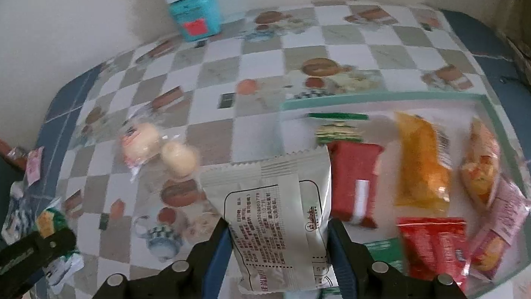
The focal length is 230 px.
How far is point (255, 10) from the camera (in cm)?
38.9
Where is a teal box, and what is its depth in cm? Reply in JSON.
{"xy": [197, 17], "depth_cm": 32.5}
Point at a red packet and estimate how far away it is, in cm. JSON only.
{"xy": [353, 160], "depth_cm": 18.2}
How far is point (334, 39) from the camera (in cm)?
31.8
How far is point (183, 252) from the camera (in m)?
0.216
